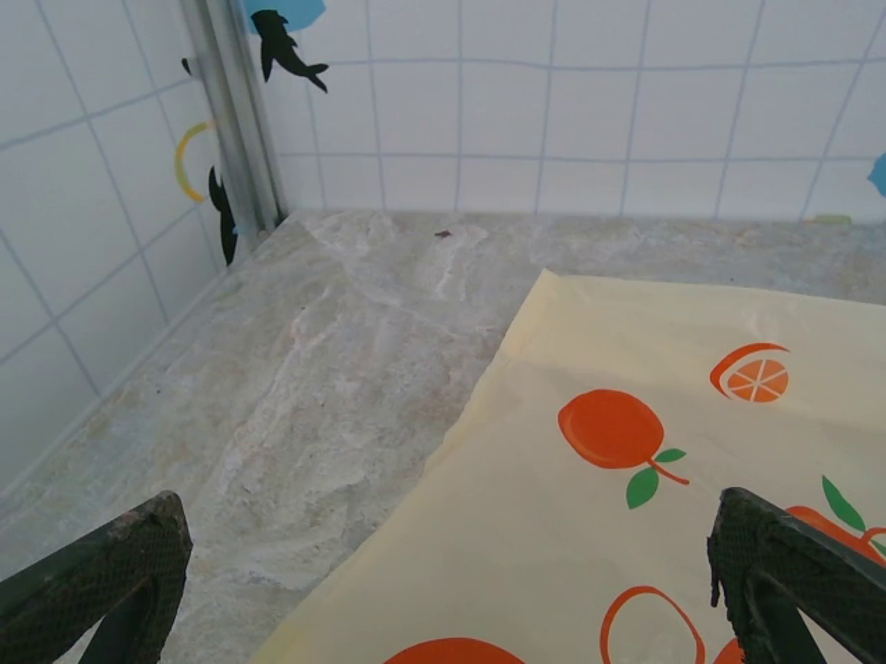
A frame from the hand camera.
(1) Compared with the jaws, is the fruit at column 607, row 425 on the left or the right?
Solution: right
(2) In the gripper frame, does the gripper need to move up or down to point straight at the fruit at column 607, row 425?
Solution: down
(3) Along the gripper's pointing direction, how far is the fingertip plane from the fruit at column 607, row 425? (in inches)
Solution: 5.6 in
